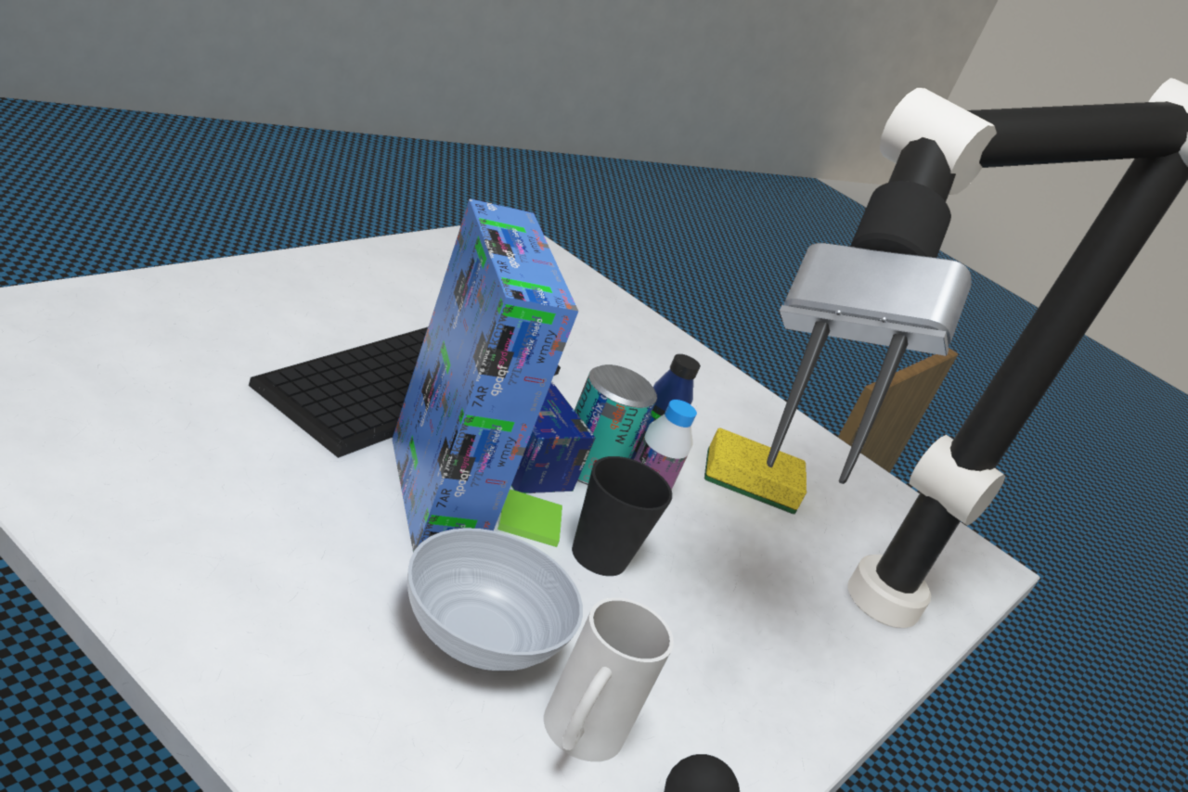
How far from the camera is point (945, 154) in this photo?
0.927 m

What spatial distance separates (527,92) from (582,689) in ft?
12.985

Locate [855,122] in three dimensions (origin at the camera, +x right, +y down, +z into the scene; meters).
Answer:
(1.254, -1.312, 5.778)

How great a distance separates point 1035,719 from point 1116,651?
0.511 m

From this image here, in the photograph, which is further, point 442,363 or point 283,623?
point 442,363

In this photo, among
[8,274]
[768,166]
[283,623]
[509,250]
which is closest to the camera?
[283,623]

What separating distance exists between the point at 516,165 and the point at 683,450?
11.486ft

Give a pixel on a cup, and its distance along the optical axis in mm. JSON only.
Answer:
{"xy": [615, 520], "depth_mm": 1085}

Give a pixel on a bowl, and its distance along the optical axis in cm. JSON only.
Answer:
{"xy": [492, 599], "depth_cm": 103.5}

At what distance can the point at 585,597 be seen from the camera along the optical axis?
3.579 feet

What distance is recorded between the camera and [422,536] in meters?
1.043

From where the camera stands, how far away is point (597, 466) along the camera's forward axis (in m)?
1.116

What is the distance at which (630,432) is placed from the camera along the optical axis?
1.217m

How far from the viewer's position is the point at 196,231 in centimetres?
327.9

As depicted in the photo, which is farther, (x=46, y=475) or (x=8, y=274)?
(x=8, y=274)

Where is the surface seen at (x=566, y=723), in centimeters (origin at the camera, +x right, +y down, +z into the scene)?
(-2.1, 25.0, 91.6)

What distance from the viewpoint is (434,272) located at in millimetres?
1539

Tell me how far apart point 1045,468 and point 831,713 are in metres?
3.095

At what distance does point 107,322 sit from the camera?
3.921ft
